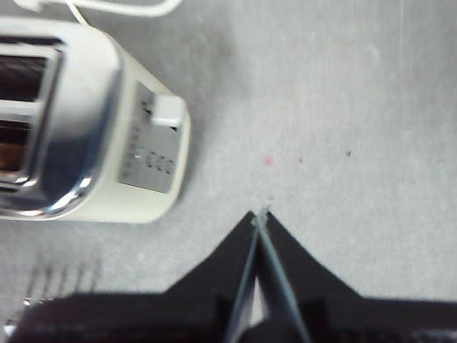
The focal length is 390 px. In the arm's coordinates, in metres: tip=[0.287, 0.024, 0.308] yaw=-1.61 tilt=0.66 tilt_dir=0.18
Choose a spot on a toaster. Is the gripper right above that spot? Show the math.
Toaster: at (85, 134)
Going straight down, the gripper lands at: (310, 241)
Gap right in the picture: about -0.148 m
Gap up in the picture: about 0.067 m
Picture right, in the arm's axes = (cos(yaw), sin(yaw)) = (cos(-1.61), sin(-1.61)) = (-0.039, -0.999)
Picture up, in the arm's axes = (-sin(yaw), cos(yaw)) = (0.999, -0.039)
Move = gap right * picture right + gap up * picture up = -0.148 * (-0.039, -0.999) + 0.067 * (0.999, -0.039) = (0.073, 0.145) m
Goal = tip + move = (0.287, 0.024) + (0.073, 0.145) = (0.360, 0.169) m
Length of the move = sqrt(0.073^2 + 0.145^2) = 0.162 m
Lined up (within 0.02 m)? 0.162 >= 0.02, so no
